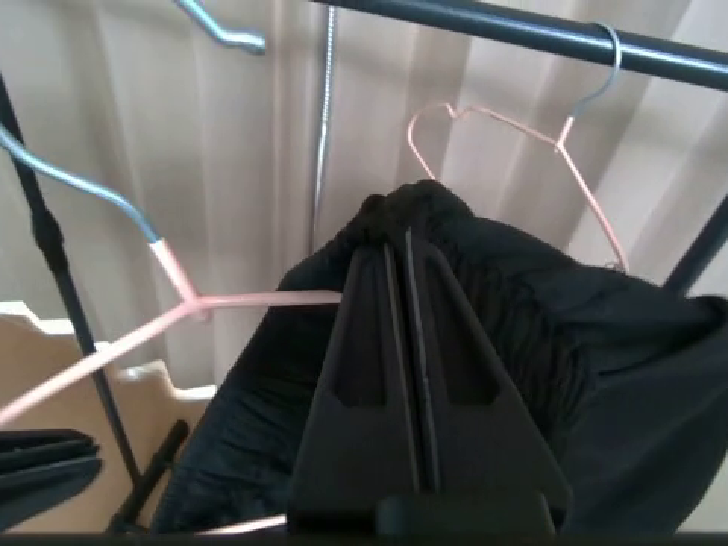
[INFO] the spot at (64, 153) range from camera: 88.8 cm
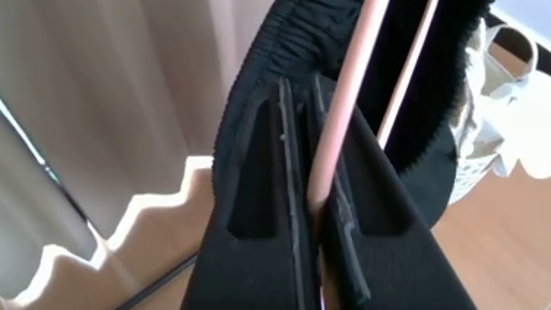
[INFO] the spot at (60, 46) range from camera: 72.3 cm
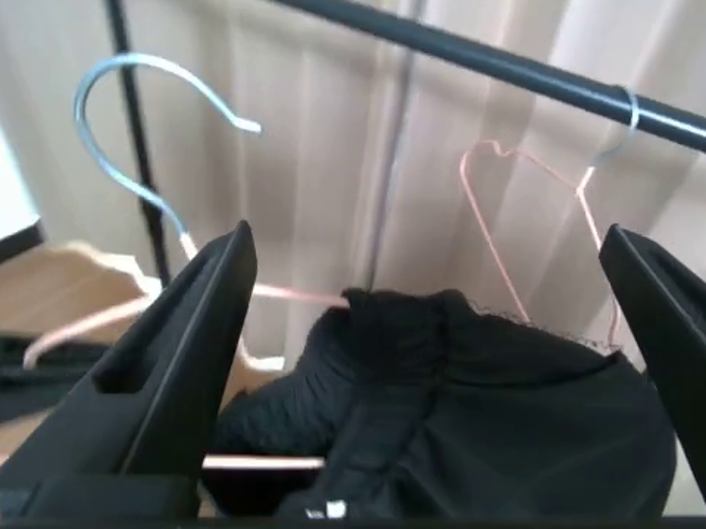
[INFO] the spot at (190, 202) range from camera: 113.0 cm
